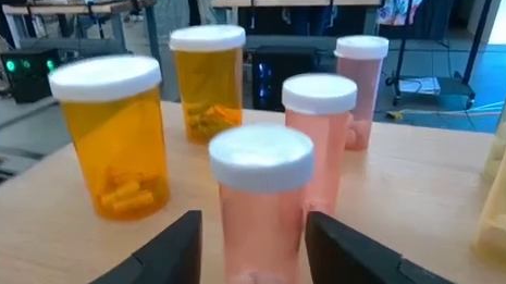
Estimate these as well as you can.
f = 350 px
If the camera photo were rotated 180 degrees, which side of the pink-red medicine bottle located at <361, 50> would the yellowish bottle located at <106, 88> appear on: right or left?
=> right
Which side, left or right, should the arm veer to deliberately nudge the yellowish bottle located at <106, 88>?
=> left
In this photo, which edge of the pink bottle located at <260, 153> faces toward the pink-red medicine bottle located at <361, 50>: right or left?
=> right
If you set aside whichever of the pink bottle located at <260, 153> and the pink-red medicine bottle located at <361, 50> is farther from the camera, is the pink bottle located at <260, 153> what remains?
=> yes
